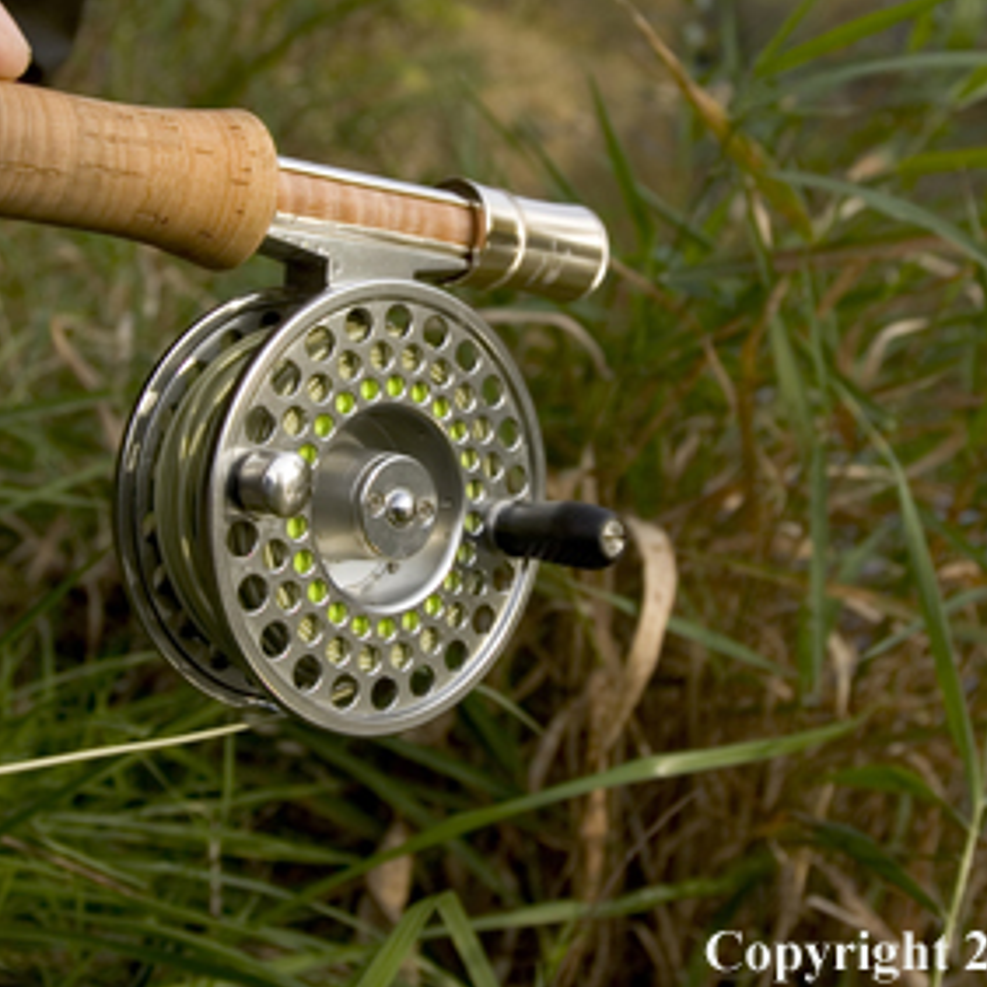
The cork rod grip at <117, 169> from the silver fly reel at <348, 484>, distance (cm)? Digits only.

8.0

